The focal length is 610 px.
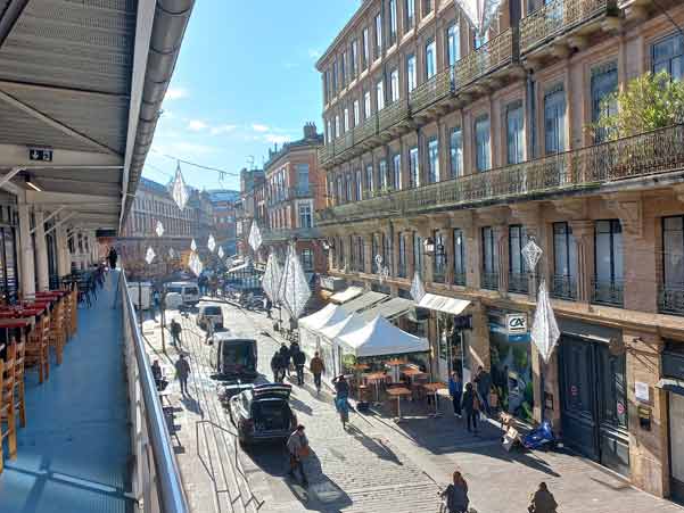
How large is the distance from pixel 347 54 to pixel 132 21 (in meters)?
32.8

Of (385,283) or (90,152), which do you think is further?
(385,283)

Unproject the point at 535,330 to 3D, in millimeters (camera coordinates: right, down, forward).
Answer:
(4827, 1846, 15290)

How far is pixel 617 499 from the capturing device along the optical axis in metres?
13.5

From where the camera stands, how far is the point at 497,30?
62.3 ft

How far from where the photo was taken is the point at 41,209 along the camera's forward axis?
17572mm

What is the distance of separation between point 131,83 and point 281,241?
50.0m

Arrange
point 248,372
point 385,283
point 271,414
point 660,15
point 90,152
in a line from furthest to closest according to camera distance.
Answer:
1. point 385,283
2. point 248,372
3. point 271,414
4. point 660,15
5. point 90,152

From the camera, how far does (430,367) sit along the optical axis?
25467 millimetres

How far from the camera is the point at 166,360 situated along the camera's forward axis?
28.5 meters

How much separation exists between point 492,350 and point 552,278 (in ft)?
14.7

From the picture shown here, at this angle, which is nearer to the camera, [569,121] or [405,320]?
[569,121]

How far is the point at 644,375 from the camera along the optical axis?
14077mm

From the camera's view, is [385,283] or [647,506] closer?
[647,506]

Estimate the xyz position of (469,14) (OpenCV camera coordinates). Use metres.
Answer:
(1.84, -3.50, 8.87)

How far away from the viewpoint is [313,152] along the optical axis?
54107mm

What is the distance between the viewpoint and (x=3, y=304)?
1251 cm

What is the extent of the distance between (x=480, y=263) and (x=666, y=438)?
873cm

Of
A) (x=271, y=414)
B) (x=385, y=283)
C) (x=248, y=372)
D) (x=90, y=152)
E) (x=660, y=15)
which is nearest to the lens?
(x=90, y=152)

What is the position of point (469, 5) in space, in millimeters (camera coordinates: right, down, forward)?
(1847, -3642, 8882)

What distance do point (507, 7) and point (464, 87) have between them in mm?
2857

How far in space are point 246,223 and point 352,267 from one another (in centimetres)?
4255

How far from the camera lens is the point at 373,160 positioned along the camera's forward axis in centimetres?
3148
